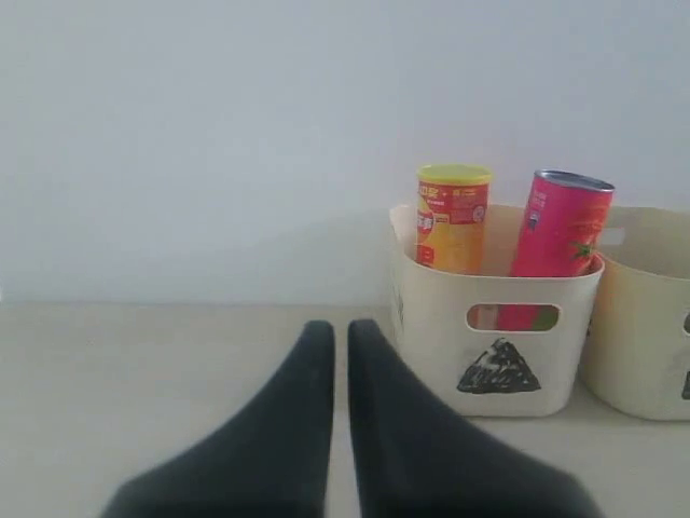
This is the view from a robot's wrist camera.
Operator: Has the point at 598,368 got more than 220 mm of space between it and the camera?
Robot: Yes.
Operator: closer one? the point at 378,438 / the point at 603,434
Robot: Pretty sure it's the point at 378,438.
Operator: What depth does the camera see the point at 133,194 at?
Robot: 681 mm or so.
